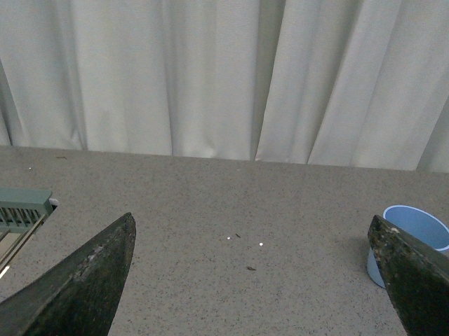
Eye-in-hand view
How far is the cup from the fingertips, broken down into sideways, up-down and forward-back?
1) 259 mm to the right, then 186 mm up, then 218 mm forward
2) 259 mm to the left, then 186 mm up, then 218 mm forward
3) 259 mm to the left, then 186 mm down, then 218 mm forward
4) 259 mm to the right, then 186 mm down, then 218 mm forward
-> 4
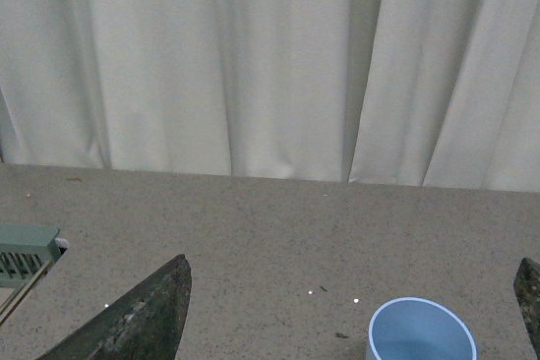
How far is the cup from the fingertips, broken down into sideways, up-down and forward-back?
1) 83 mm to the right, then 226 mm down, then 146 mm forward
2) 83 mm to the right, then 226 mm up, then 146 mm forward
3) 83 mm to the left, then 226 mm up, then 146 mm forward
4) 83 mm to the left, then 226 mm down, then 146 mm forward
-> 1
